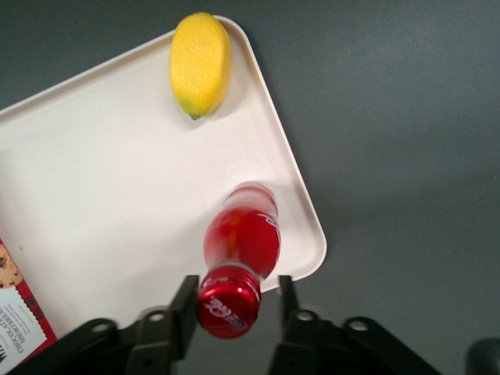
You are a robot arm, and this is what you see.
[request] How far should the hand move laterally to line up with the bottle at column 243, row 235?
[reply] 0.4cm right
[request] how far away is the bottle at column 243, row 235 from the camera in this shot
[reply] 17.5cm
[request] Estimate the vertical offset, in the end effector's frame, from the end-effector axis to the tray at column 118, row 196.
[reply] 2.5cm up
